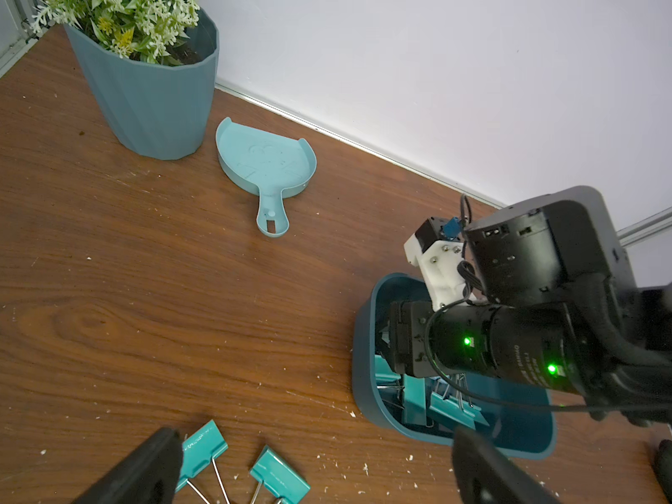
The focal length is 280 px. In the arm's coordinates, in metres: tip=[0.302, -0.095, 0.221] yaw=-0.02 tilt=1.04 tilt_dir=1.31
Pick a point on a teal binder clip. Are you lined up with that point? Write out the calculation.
Teal binder clip: at (271, 471)
Spot straight below the gripper: (228, 438)
Error right in the image ≈ 0.040 m
Error up in the image ≈ -0.024 m
Image right, in the arm's axes = (cos(yaw), sin(yaw)) = (cos(-0.02), sin(-0.02)) = (1.000, -0.020)
Image up, in the arm's axes = (-sin(yaw), cos(yaw)) = (0.020, 1.000)
Move = error right × image right + error up × image up = 0.040 × (1.000, -0.020) + (-0.024) × (0.020, 1.000) = (0.040, -0.025) m
Target = tip + move = (0.302, -0.095) + (0.040, -0.025) = (0.342, -0.120) m
Distance to move = √(0.040² + (-0.025)²) = 0.047 m
Lined up (within 0.02 m)? 0.047 ≥ 0.02, so no
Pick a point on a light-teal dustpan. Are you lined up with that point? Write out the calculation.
Light-teal dustpan: at (268, 163)
Spot straight below the gripper: (228, 438)
Error right in the image ≈ 0.007 m
Error up in the image ≈ 0.329 m
Image right, in the arm's axes = (cos(yaw), sin(yaw)) = (cos(-0.02), sin(-0.02)) = (1.000, -0.020)
Image up, in the arm's axes = (-sin(yaw), cos(yaw)) = (0.020, 1.000)
Move = error right × image right + error up × image up = 0.007 × (1.000, -0.020) + 0.329 × (0.020, 1.000) = (0.014, 0.329) m
Target = tip + move = (0.302, -0.095) + (0.014, 0.329) = (0.316, 0.234) m
Distance to move = √(0.014² + 0.329²) = 0.329 m
Lined up (within 0.02 m)? 0.329 ≥ 0.02, so no
